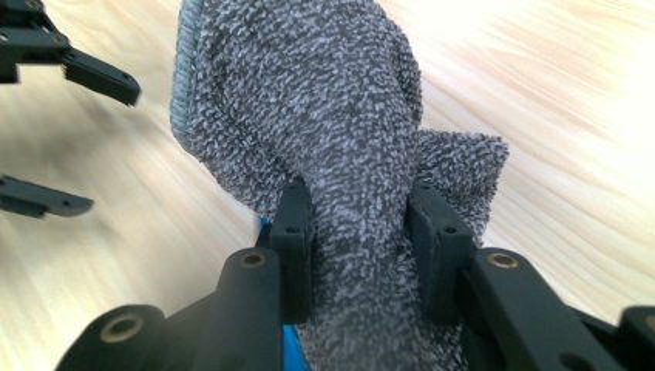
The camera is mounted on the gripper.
Prompt: Distance between the point at (590, 268) and the point at (529, 84) please
(A) 9.2 in (B) 4.6 in (C) 1.2 in (D) 2.3 in
Response: B

Prompt: If I'm looking through this camera, how far away is the point at (547, 76)?
(A) 3.9 in (B) 40.8 in (C) 8.5 in (D) 18.7 in
Response: C

Prompt: The point at (529, 84) and the point at (590, 268): which of them is farther from the lens?
(A) the point at (529, 84) (B) the point at (590, 268)
Response: A

Prompt: What's the camera depth reading for the point at (31, 223)?
(A) 12.0 in (B) 8.4 in
Response: B

Prompt: I want to know how far the point at (31, 223) is from the point at (496, 221).
(A) 20.9 in (B) 11.2 in
Response: B

Prompt: Is the point at (496, 221) set back farther from the camera than the point at (200, 184)?
(A) No (B) Yes
Response: A

